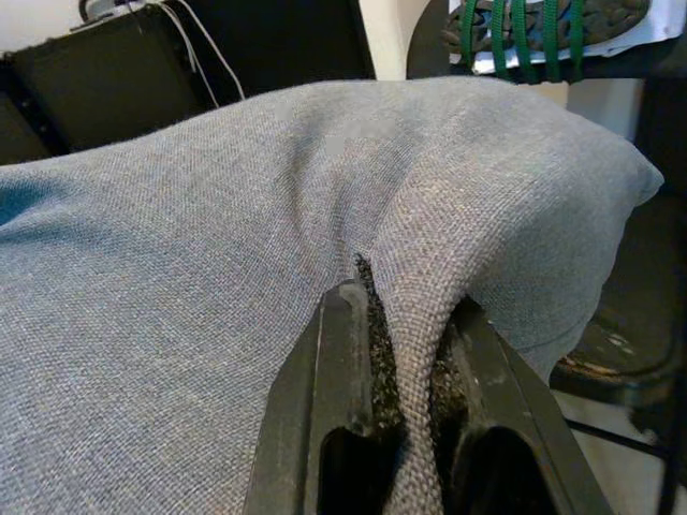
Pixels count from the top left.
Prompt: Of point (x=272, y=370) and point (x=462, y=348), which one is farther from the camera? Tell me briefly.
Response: Point (x=272, y=370).

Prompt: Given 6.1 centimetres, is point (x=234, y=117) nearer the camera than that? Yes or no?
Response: no

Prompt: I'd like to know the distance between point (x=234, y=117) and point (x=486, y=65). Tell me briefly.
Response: Estimated: 57.2 centimetres.

